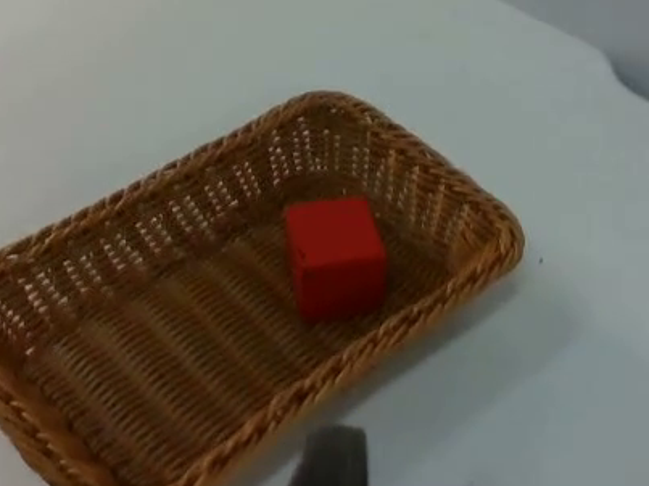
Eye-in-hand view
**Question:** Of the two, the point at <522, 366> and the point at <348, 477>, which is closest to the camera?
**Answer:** the point at <348, 477>

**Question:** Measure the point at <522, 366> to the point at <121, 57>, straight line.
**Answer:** 41.3 cm

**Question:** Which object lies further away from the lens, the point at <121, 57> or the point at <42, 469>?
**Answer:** the point at <121, 57>

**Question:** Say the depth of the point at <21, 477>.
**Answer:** 52.6 cm

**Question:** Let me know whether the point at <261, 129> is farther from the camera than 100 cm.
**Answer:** no

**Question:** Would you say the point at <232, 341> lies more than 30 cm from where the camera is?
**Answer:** yes

